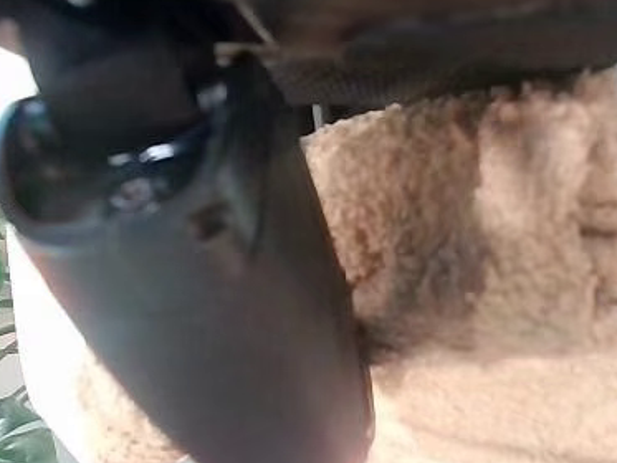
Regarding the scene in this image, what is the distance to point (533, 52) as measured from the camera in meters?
0.059

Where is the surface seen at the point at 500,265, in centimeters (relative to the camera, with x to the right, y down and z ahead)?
(3.0, 0.5, 7.5)

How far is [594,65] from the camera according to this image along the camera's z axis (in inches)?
2.41

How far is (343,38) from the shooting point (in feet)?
0.198

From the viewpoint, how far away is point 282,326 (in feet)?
0.227

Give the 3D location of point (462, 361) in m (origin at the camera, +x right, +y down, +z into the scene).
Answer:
(0.029, 0.025, 0.090)

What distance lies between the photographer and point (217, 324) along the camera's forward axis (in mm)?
65

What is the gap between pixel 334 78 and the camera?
71mm

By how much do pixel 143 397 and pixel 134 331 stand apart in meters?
0.015

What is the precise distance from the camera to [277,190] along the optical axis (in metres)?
0.062

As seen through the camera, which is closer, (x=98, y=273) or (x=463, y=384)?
(x=98, y=273)

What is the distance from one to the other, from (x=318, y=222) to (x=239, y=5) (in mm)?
29

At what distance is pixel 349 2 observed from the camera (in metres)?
0.055

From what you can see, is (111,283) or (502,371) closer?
(111,283)

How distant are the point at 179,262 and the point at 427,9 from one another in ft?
0.128

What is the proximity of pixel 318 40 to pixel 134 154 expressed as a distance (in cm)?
2.5
